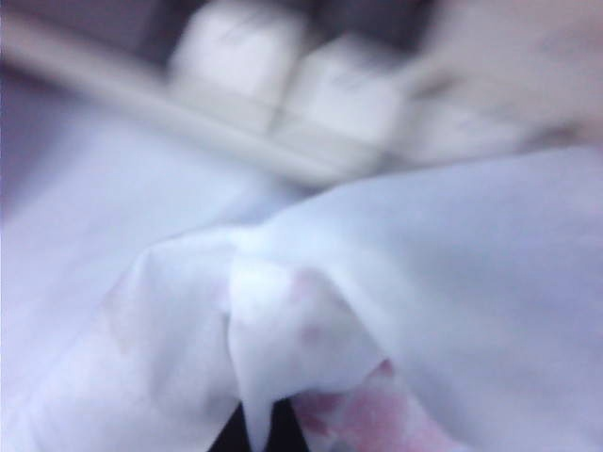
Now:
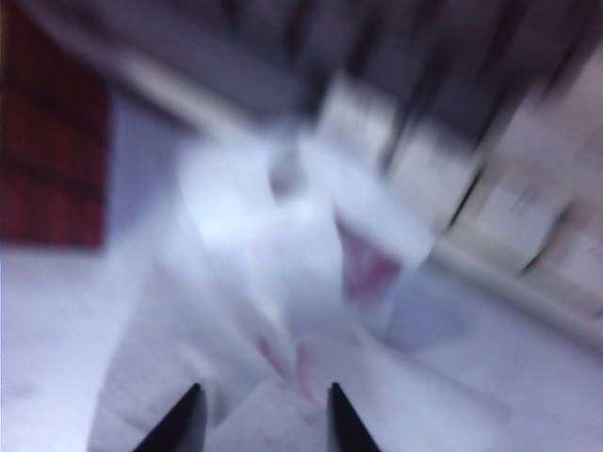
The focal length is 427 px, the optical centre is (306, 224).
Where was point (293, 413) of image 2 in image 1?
hidden
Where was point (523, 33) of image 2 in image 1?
out of view
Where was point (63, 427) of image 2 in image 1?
out of view
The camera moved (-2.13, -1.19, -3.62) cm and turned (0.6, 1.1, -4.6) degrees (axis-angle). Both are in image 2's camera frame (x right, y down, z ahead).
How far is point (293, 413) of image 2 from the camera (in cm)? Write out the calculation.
In image 1: hidden, so can't triangulate
Depth by eye ≈ 14.9 cm
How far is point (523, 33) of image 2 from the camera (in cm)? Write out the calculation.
In image 1: out of view, so can't triangulate
Depth by eye ≈ 11.2 cm
